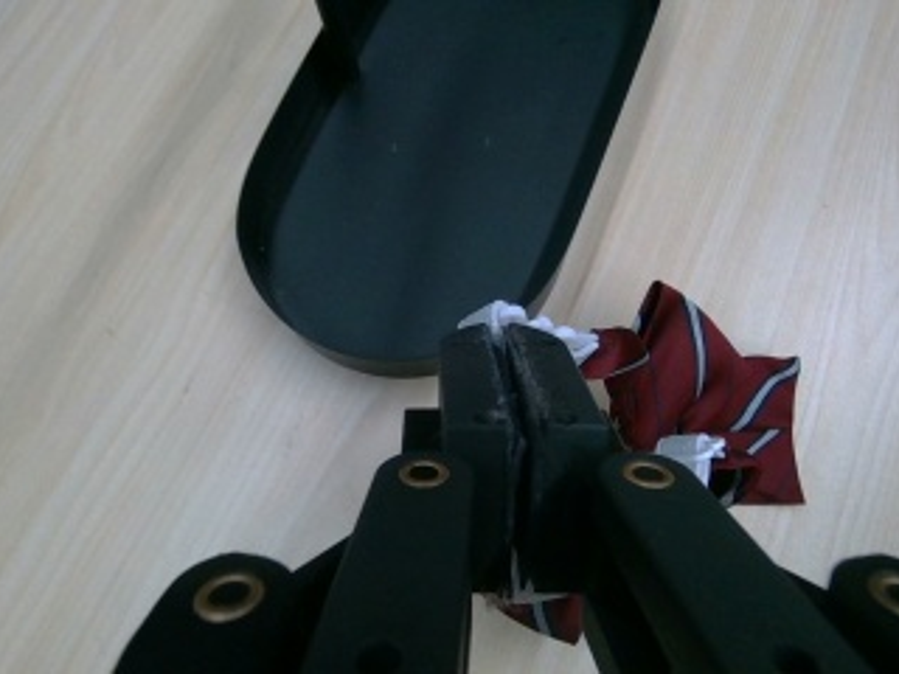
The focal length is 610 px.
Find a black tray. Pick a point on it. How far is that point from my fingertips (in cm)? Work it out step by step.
Where the fingertips would meet: at (499, 372), depth ≈ 11.2 cm
Black tray: at (420, 175), depth ≈ 30.4 cm
Forward = object depth - fingertip depth = 30.4 - 11.2 = 19.2 cm
Right of the fingertips ≈ -2.1 cm
Down from the fingertips ≈ -8.7 cm
Total distance = √(forward² + right² + down²) = √(19.2² + (-2.1)² + (-8.7)²) = 21.2 cm
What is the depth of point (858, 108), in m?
0.30
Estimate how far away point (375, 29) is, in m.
0.33
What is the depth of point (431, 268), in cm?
28.8
